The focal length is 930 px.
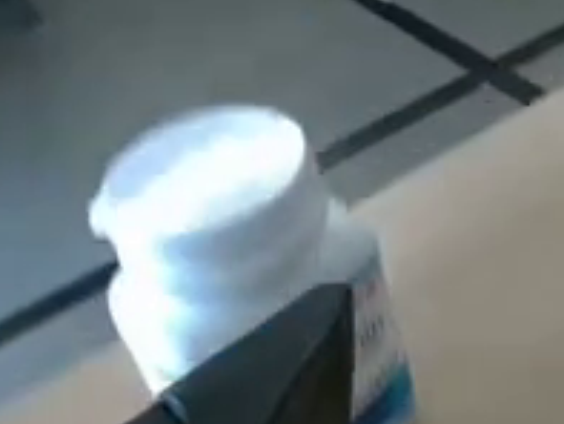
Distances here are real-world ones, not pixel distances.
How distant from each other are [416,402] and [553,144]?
11.2 cm

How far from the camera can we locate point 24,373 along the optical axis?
1783mm

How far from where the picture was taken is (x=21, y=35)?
2.84 meters

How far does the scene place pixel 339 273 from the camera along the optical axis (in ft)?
0.58

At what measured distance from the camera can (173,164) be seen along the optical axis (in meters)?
0.18

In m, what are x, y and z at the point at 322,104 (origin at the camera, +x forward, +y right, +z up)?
(2.148, 0.100, 0.248)

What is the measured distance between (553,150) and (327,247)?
0.447ft

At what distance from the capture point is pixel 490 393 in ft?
0.72

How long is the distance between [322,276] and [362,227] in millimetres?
17

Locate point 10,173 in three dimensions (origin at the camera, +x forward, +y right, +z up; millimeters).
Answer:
(2304, -619, 93)

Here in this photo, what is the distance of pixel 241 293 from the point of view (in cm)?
16.7

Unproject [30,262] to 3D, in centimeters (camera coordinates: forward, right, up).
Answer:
(202.1, -50.1, -10.0)

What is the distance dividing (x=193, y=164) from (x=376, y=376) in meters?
0.06

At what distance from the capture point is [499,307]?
240 mm

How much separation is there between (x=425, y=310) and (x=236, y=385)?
0.17 meters

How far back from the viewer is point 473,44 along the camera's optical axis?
7.080ft

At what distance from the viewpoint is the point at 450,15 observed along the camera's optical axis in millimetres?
2283
